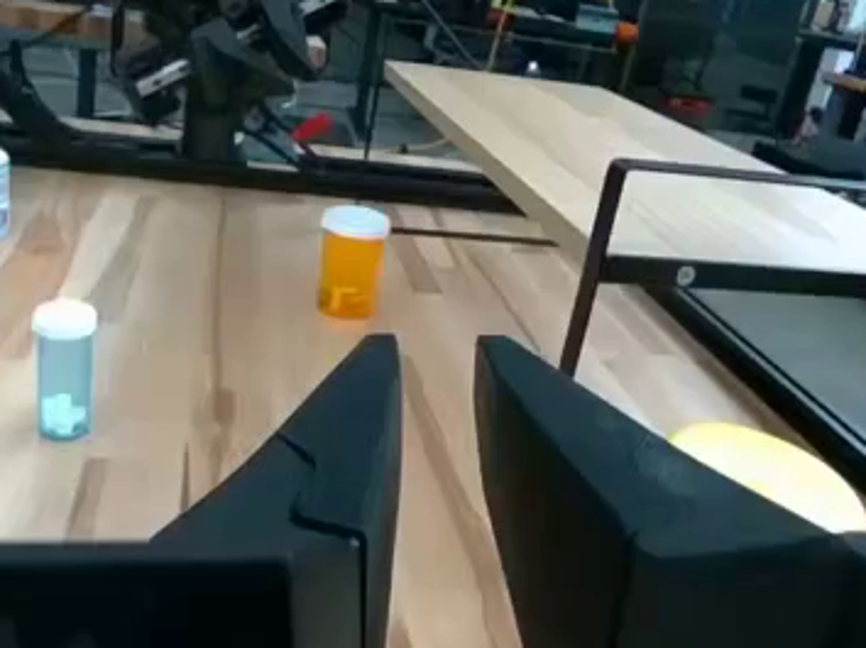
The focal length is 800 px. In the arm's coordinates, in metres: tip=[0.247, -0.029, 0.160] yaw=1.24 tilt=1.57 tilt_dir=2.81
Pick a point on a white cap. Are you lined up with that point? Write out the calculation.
White cap: at (67, 316)
Where the gripper would land if lowered vertically: below the picture
Error right in the picture ≈ -0.130 m
Error up in the picture ≈ 0.229 m
Picture right, in the arm's axes = (cos(yaw), sin(yaw)) = (cos(1.24), sin(1.24)) = (0.325, 0.946)
Picture up, in the arm's axes = (-sin(yaw), cos(yaw)) = (-0.946, 0.325)
Move = error right × picture right + error up × picture up = -0.130 × (0.325, 0.946) + 0.229 × (-0.946, 0.325) = (-0.259, -0.049) m
New position = tip + move = (0.247, -0.029) + (-0.259, -0.049) = (-0.012, -0.078) m
Distance to move = √((-0.259)² + (-0.049)²) = 0.264 m
Lined up (within 0.02 m)? 0.264 ≥ 0.02, so no
